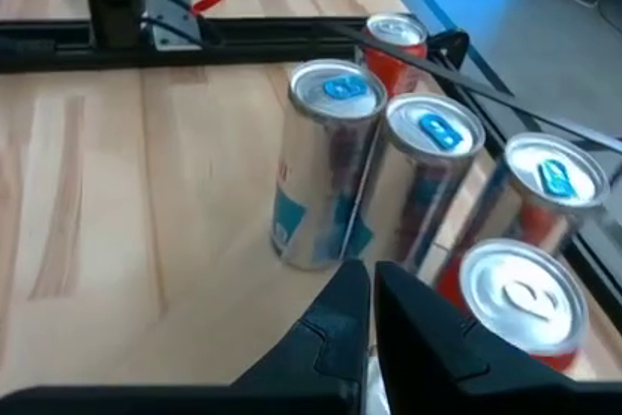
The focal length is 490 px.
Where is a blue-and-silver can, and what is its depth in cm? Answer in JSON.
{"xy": [334, 92], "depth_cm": 25.8}
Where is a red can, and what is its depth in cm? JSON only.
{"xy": [394, 29], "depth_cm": 43.6}
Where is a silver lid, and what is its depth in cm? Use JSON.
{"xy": [519, 286], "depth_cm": 20.4}
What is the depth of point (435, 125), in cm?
25.2
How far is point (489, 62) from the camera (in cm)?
247.2
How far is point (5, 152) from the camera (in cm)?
42.7
